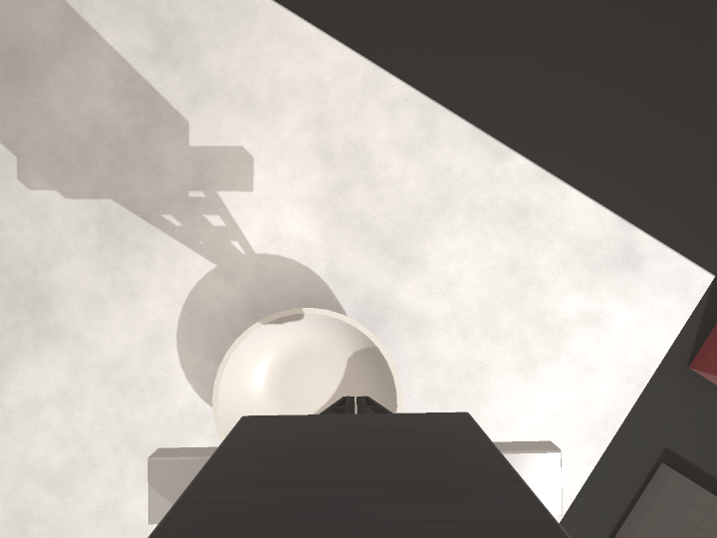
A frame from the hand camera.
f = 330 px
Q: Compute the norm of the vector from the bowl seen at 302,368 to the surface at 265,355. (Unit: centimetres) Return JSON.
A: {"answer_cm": 2.3}
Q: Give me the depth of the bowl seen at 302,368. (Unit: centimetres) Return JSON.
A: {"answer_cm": 19.9}
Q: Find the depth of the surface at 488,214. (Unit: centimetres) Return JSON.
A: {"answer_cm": 20.2}
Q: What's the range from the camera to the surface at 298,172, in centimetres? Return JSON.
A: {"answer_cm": 20.2}
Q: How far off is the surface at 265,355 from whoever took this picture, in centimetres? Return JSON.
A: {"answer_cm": 19.4}
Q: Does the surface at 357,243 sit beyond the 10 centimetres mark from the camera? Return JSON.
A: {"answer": true}
